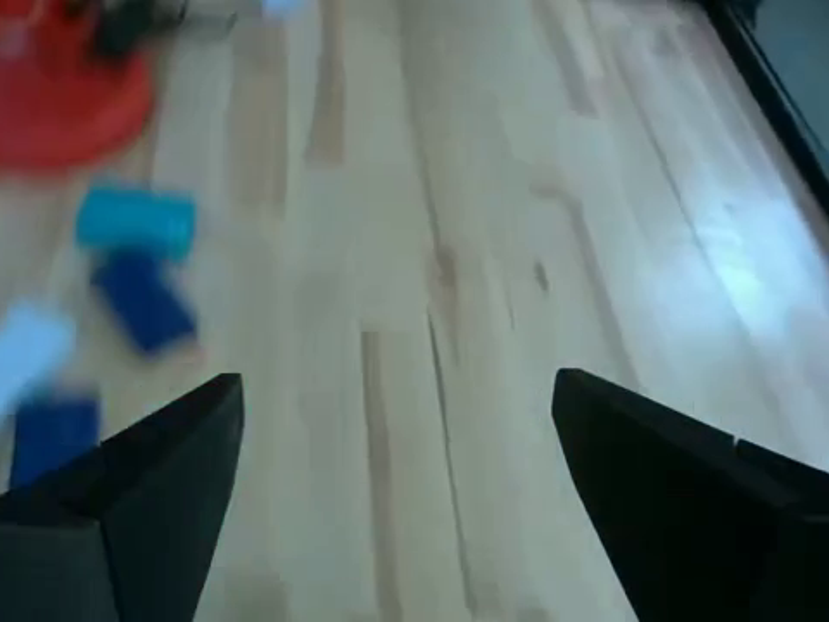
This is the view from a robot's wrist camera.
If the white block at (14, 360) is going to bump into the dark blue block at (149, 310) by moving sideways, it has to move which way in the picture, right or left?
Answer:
right
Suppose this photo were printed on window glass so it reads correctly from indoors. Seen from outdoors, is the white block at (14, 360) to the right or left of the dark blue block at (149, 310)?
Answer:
right
